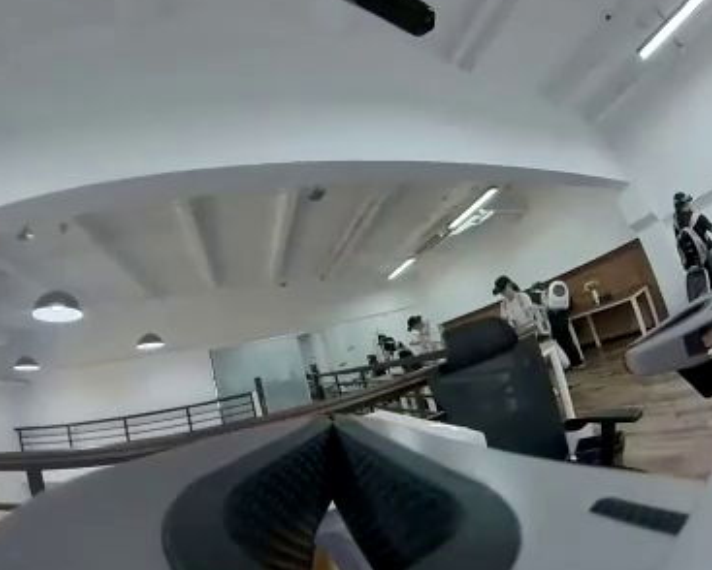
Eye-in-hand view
(1) Give the depth of point (90, 307) relative to the camera.
(a) 883 cm (b) 119 cm (c) 233 cm (d) 453 cm
Solution: d
(2) Say the depth of the railing at (103, 429).
(a) 394 cm (b) 186 cm
Solution: a
(3) how far away is point (307, 245) from the camera in this shot
(a) 338 cm (b) 555 cm
Solution: b
(4) Work out whether point (117, 233) or point (350, 165) is the more distant one.
(a) point (350, 165) (b) point (117, 233)
Solution: b
